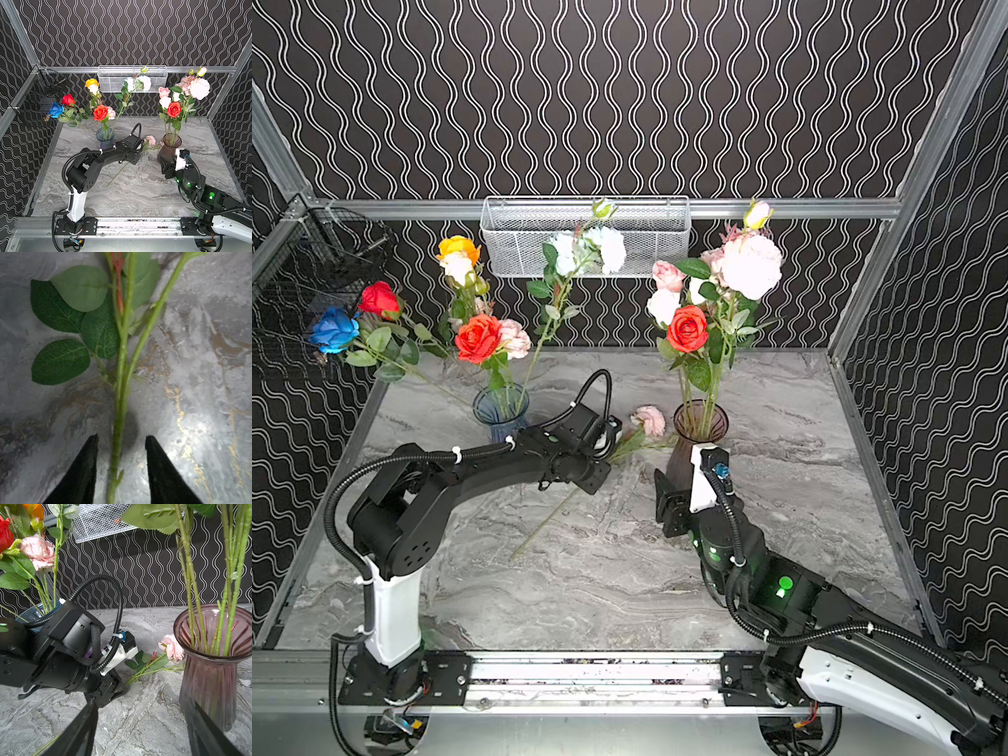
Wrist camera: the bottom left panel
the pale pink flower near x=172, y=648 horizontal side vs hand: right
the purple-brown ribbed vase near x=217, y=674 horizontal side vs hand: right
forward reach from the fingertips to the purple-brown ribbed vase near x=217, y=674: 68 mm
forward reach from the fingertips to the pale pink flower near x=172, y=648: 253 mm
